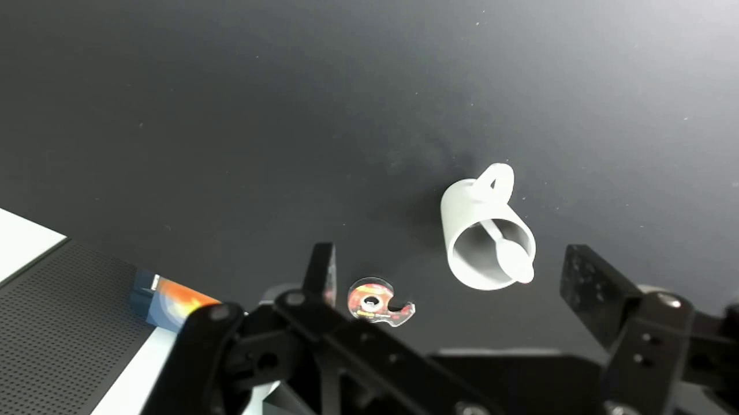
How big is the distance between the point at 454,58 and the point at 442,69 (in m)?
0.017

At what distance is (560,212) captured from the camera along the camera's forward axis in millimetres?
543

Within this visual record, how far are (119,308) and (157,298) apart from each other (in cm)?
16.0

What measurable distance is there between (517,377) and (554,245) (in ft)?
1.702

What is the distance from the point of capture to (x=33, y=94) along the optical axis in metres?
0.506

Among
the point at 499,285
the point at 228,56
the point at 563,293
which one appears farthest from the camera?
the point at 228,56

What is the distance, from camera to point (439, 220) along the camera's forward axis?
0.553m

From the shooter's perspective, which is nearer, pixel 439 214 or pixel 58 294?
pixel 439 214

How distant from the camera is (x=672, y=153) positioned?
19.93 inches

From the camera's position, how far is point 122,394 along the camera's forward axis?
864 millimetres

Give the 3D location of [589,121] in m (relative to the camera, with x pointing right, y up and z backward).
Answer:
(0.255, 0.103, -0.494)

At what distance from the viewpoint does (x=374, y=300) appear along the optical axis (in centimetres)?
59.4

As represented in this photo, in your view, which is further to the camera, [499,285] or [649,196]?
[649,196]

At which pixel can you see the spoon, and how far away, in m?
(512, 259), 0.434 m

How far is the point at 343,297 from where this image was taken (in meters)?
0.608

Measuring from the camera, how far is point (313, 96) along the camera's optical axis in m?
0.495

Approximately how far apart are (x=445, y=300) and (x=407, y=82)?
0.307 m

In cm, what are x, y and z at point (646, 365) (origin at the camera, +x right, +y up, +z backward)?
(5.5, -3.1, -8.4)
